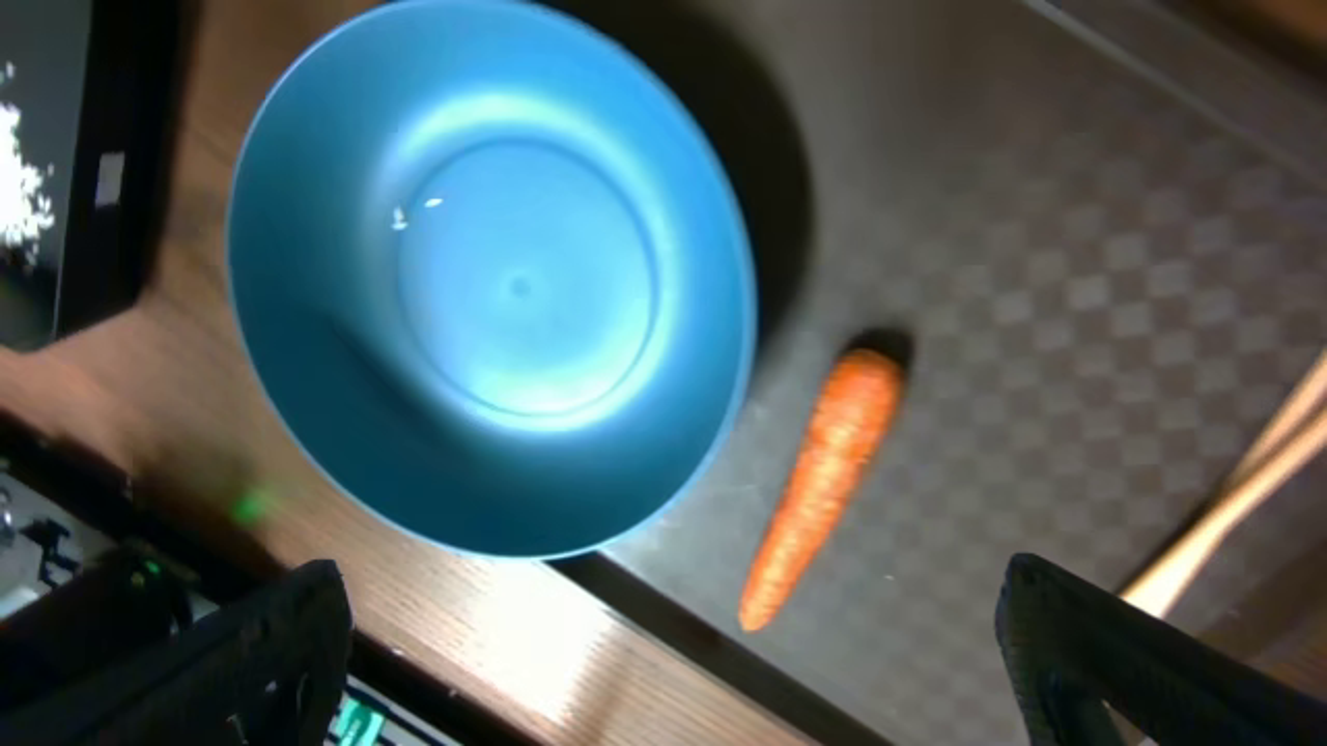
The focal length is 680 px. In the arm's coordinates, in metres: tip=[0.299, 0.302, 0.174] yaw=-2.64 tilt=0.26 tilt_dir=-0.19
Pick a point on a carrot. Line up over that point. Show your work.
Carrot: pixel (863, 384)
Spot straight below the gripper: (741, 373)
Error right in the picture ≈ 0.041 m
Error up in the picture ≈ -0.008 m
Picture right, in the arm's axes = (cos(yaw), sin(yaw)) = (cos(-2.64), sin(-2.64)) = (-0.877, -0.481)
Picture up, in the arm's axes = (-sin(yaw), cos(yaw)) = (0.481, -0.877)
Move = error right × picture right + error up × picture up = 0.041 × (-0.877, -0.481) + (-0.008) × (0.481, -0.877) = (-0.040, -0.013) m
New position = tip + move = (0.299, 0.302) + (-0.040, -0.013) = (0.259, 0.289) m
Length of the move = √((-0.040)² + (-0.013)²) = 0.042 m
Lined up before moving (within 0.02 m)? 0.042 ≥ 0.02, so no
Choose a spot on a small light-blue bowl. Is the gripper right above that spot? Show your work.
Small light-blue bowl: pixel (494, 287)
Spot straight below the gripper: (741, 373)
Error right in the picture ≈ -0.108 m
Error up in the picture ≈ 0.018 m
Picture right, in the arm's axes = (cos(yaw), sin(yaw)) = (cos(-2.64), sin(-2.64)) = (-0.877, -0.481)
Picture up, in the arm's axes = (-sin(yaw), cos(yaw)) = (0.481, -0.877)
Move = error right × picture right + error up × picture up = -0.108 × (-0.877, -0.481) + 0.018 × (0.481, -0.877) = (0.103, 0.036) m
New position = tip + move = (0.299, 0.302) + (0.103, 0.036) = (0.402, 0.338) m
Length of the move = √(0.103² + 0.036²) = 0.109 m
Lined up (within 0.02 m)? 0.109 ≥ 0.02, so no
